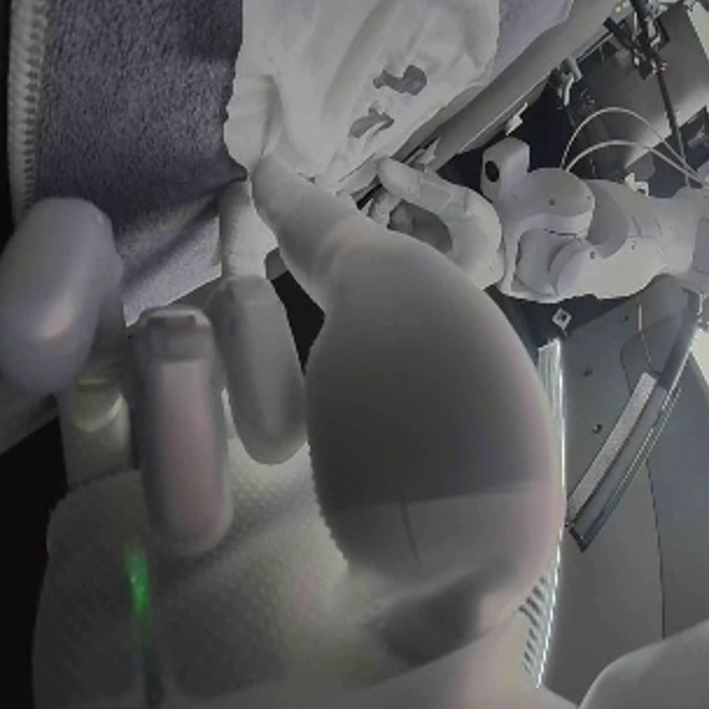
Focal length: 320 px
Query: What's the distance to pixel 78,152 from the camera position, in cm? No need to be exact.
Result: Roughly 5 cm.
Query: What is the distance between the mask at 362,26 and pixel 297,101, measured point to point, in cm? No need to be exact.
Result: roughly 3 cm
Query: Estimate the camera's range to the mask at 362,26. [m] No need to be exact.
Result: I'd say 0.08 m.
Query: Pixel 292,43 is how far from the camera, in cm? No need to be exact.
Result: Maybe 7 cm.
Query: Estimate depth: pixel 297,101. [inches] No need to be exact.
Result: It's roughly 4 in from the lens.
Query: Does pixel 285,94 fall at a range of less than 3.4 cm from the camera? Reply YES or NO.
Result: NO
